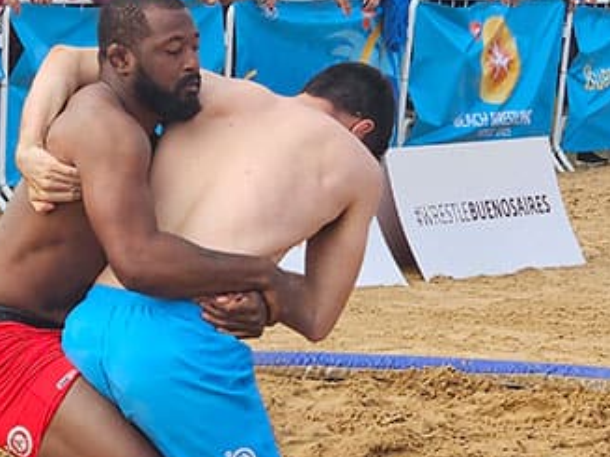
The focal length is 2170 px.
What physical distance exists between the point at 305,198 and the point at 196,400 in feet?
1.68

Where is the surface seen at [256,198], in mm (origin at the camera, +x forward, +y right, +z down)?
(4703, -105, -64)

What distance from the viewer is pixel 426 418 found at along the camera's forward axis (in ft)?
26.9

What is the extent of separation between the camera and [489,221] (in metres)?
12.1

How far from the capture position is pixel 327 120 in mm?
4872

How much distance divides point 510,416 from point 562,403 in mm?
248

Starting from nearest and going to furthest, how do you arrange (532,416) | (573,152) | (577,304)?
(532,416) < (577,304) < (573,152)

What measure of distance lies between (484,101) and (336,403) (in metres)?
8.32

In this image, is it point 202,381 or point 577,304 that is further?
point 577,304

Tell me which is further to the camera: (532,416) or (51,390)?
(532,416)

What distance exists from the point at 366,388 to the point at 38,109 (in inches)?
152

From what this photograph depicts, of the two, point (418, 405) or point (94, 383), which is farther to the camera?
point (418, 405)

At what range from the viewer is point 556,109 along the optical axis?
17.1 m

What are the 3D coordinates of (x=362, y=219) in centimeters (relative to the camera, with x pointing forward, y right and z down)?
(486, 13, -2)

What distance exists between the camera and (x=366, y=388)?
8592mm

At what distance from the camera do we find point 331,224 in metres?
4.87

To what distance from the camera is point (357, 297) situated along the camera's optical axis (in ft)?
35.9

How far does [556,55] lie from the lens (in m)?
17.0

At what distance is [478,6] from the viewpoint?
16.2 metres

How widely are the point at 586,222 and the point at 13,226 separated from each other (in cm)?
961

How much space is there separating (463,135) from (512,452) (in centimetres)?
865

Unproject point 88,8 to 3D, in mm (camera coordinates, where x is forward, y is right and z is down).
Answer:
(13628, -1357, -1382)

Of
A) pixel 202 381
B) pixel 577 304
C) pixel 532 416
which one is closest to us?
pixel 202 381
